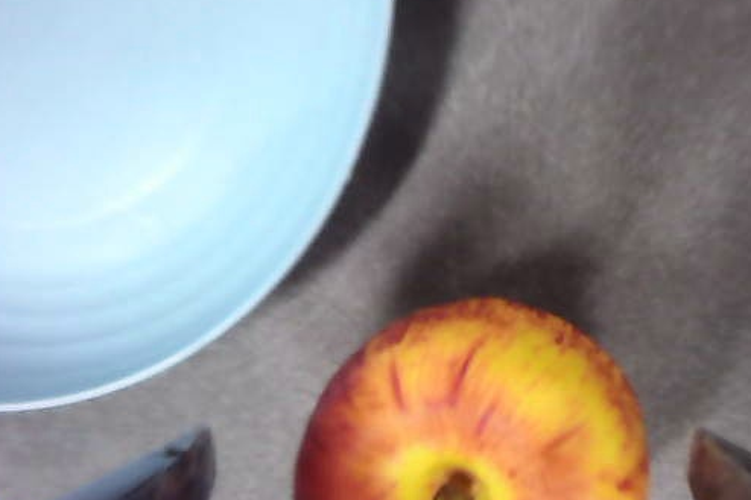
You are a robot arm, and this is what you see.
Sideways direction to move the gripper toward the blue plate near (167, 108)? Left.
Compared with the blue plate near (167, 108), is the apple farther from the camera or closer to it? Closer.
Left or right: which way does the apple travel to reach the blue plate near (167, 108) in this shot? Left.
Within the camera frame, is the blue plate near (167, 108) situated up or down from the apple? Up.
